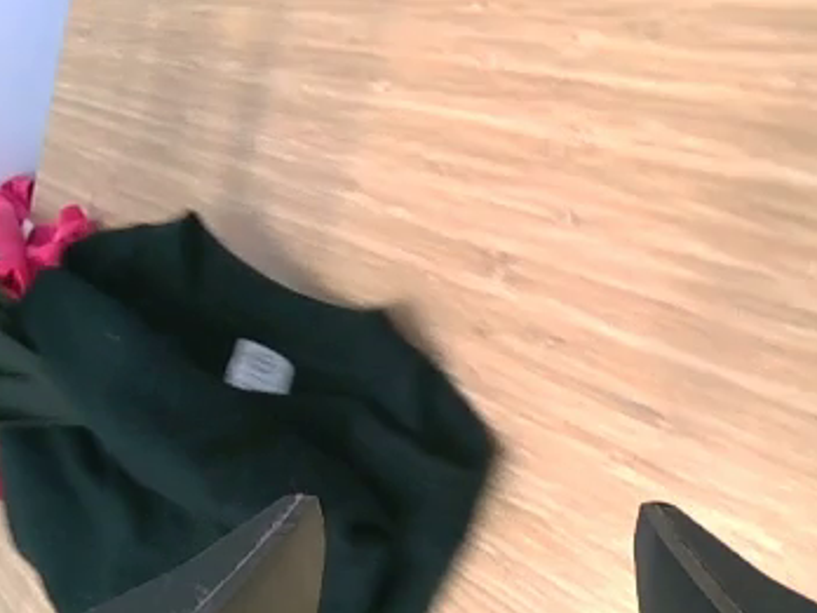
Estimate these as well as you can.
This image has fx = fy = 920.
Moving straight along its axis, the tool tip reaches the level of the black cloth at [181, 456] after 145 millimetres.
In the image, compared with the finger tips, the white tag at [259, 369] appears higher.
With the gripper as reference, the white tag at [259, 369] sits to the left.
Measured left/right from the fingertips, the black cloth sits 124 millimetres left.
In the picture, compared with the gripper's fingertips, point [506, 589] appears lower.
